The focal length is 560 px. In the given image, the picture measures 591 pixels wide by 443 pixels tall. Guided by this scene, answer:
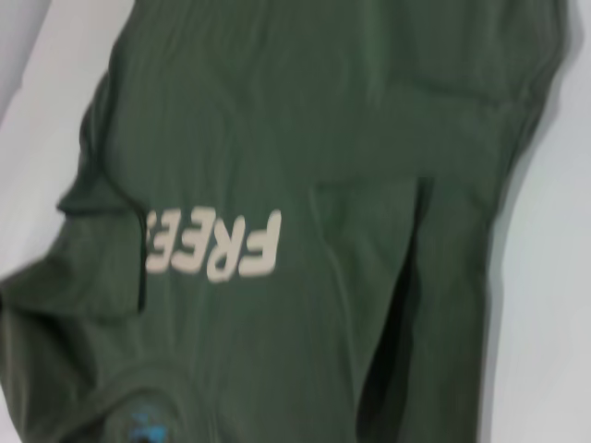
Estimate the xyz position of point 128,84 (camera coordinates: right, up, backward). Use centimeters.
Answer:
(-19.3, 15.7, -63.2)

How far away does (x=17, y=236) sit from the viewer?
69.0cm

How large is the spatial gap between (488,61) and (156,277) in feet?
0.995

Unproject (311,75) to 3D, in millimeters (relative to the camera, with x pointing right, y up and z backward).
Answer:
(8, 115, -434)

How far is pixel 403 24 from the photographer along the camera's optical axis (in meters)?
0.386

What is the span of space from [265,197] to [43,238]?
13.65 inches

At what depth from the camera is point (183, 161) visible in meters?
0.509

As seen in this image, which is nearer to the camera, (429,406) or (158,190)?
(429,406)

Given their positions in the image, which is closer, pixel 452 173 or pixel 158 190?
pixel 452 173

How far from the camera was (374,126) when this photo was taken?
37.1cm

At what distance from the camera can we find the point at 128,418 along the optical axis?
44.7 centimetres

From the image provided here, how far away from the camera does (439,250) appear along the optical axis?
31.0cm

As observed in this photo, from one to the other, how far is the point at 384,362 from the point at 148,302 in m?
0.233

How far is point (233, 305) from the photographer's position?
400 millimetres

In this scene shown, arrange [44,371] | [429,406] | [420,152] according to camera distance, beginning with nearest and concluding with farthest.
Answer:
[429,406]
[420,152]
[44,371]

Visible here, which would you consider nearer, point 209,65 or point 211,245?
point 211,245

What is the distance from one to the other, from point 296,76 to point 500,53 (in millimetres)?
168

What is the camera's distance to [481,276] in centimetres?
29.3

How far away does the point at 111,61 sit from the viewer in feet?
2.183

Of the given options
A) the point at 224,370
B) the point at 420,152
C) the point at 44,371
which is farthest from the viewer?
the point at 44,371

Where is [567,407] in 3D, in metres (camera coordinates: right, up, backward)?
(0.116, -0.080, -0.245)

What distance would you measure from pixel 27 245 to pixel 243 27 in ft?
1.204
